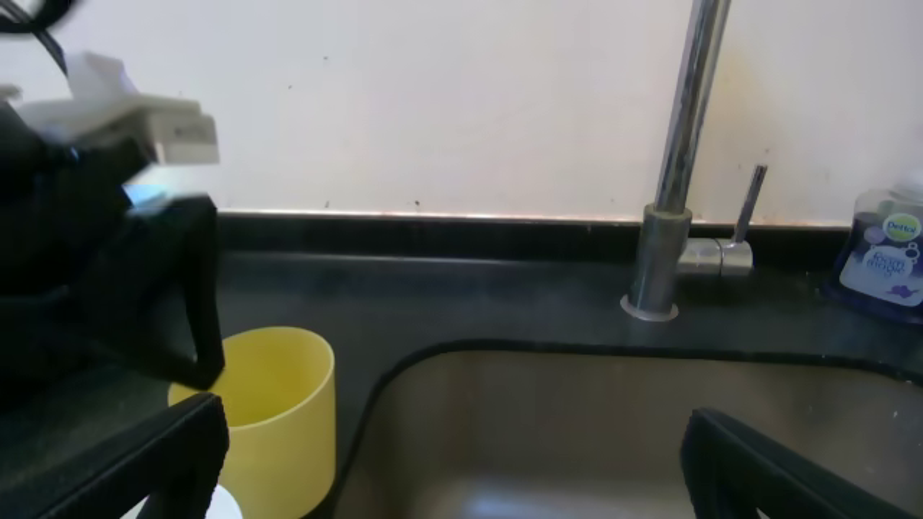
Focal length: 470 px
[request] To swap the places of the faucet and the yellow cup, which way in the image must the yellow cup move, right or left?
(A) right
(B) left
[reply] (A)
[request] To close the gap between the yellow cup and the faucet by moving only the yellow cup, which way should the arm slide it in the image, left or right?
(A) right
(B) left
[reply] (A)
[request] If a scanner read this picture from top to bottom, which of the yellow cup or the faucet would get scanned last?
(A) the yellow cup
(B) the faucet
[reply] (A)
